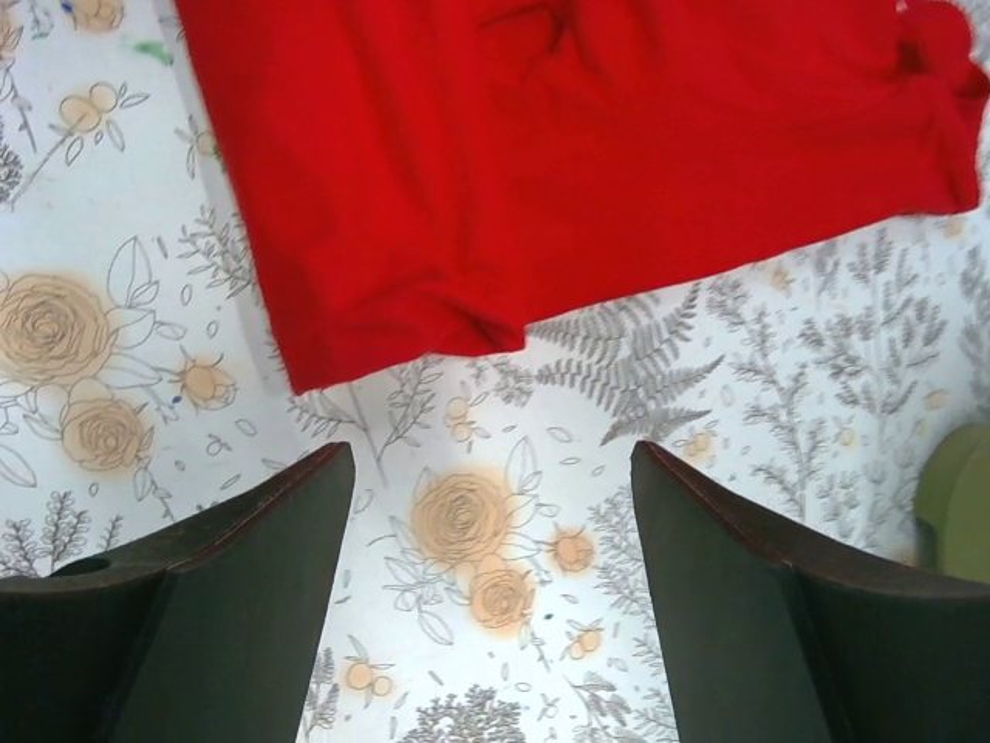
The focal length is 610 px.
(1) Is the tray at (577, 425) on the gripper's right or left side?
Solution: Not in the image
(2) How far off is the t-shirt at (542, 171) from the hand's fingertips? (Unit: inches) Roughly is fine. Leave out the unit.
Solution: 6
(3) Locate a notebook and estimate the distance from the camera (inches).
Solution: Not visible
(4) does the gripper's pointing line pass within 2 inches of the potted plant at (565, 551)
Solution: Not in the image
